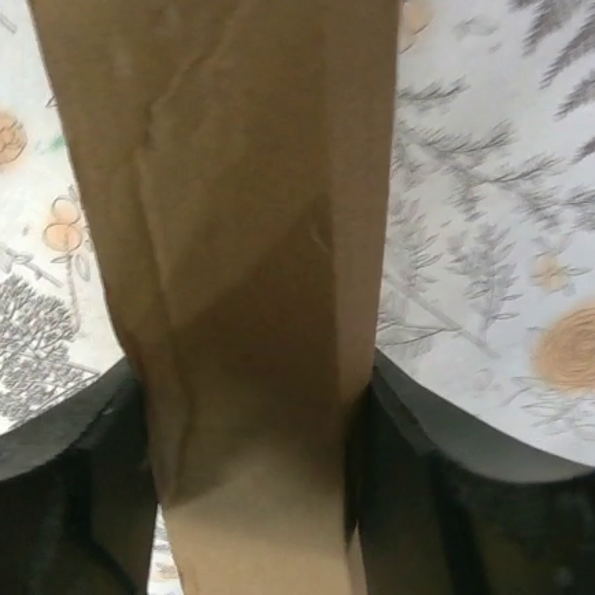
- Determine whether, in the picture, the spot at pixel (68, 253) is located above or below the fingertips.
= above
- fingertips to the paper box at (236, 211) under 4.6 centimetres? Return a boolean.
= false
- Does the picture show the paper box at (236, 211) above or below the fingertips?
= above
